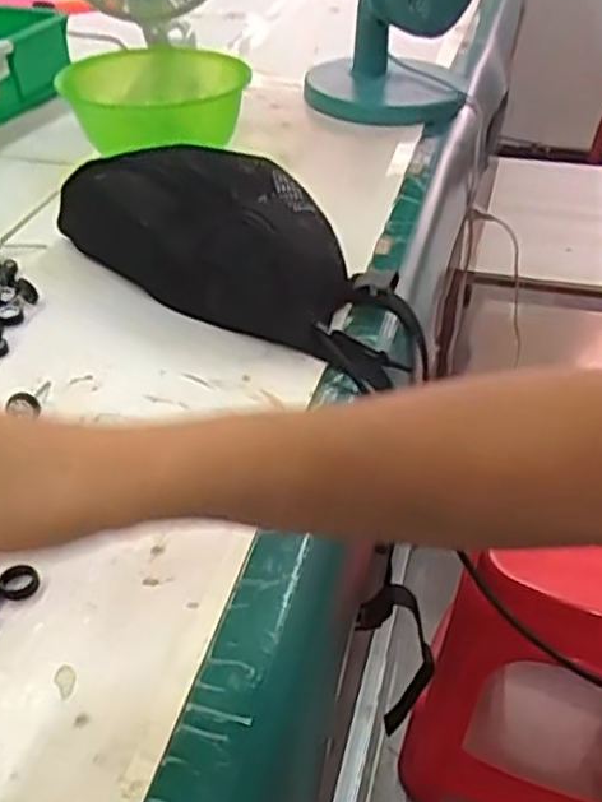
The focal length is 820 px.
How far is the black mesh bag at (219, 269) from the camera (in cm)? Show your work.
Edges: (63, 183), (426, 339)
True size ≈ 30.8 cm
Size in pixels = √((426 − 63)² + (339 − 183)²) = 395 px
Depth = focal length × true size ÷ size in pixels = 820 × 30.8 ÷ 395 = 63.9 cm
